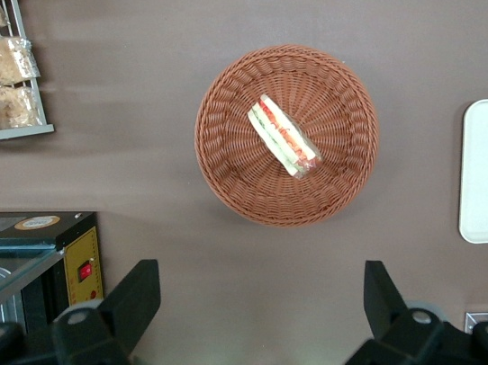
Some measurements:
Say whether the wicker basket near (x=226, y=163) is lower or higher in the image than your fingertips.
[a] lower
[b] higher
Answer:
[b]
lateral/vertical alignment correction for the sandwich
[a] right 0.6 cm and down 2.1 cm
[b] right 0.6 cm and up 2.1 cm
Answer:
[b]
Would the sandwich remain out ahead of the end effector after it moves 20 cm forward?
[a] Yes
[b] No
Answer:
[a]
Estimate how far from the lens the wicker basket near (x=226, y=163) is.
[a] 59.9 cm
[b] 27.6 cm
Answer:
[a]
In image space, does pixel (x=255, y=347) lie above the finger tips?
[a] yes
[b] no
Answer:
[b]
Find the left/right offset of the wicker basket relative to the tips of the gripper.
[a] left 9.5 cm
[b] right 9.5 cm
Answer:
[a]
